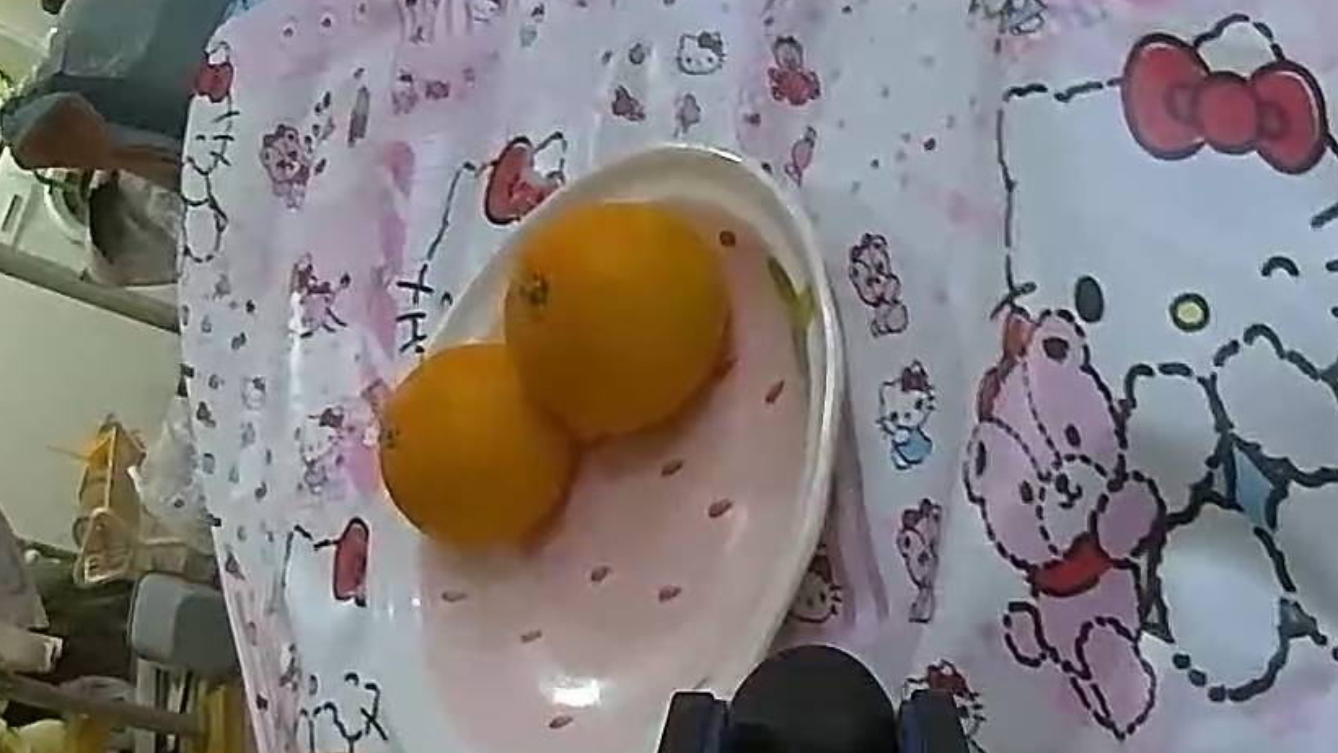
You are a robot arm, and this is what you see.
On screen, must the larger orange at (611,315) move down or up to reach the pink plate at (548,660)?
Down.
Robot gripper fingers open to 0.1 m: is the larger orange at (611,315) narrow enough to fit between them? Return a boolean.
True
